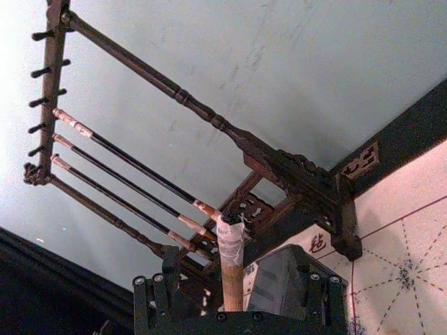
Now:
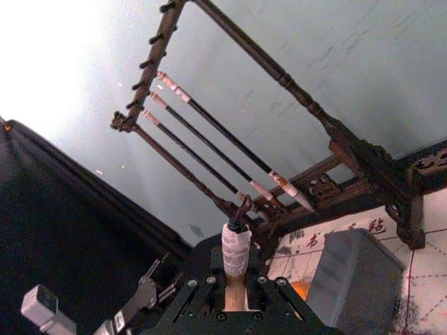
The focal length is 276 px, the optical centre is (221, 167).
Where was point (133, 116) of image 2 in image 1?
[43, 164]
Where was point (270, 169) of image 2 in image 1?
[194, 199]
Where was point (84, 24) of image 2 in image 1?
out of view
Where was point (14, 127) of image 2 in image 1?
out of view
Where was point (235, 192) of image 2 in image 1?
[167, 232]
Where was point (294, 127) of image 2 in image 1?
[224, 154]
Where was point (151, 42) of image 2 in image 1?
[34, 75]
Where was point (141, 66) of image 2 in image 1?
[32, 104]
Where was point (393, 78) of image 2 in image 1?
[301, 88]
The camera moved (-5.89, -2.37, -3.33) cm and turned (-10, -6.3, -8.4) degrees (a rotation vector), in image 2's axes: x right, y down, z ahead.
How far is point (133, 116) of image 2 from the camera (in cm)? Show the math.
Same point in image 1: (43, 164)
Lens distortion: small
Corrected for the turn = (43, 164) rotated by (10, 6.3, 8.4) degrees = (85, 94)
Disparity in x = 85 − 133 = -48 px
Pixels from centre = 85 − 221 = -136 px
Depth = (focal length × move right − pixels from centre × move ahead) ÷ disparity = (276 × (-5.89) − (-136) × (-3.33)) ÷ (-48) = (-1625.64 − 452.88) ÷ (-48) = -2078.52 ÷ (-48) = 43.3 cm
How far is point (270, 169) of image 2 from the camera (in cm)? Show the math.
Same point in image 1: (194, 199)
Lens distortion: small
Corrected for the turn = (194, 199) rotated by (10, 6.3, 8.4) degrees = (224, 149)
Disparity in x = 224 − 270 = -46 px
Pixels from centre = 224 − 221 = 3 px
Depth = (focal length × move right − pixels from centre × move ahead) ÷ disparity = (276 × (-5.89) − 3 × (-3.33)) ÷ (-46) = (-1625.64 − (-9.99)) ÷ (-46) = -1615.65 ÷ (-46) = 35.1 cm
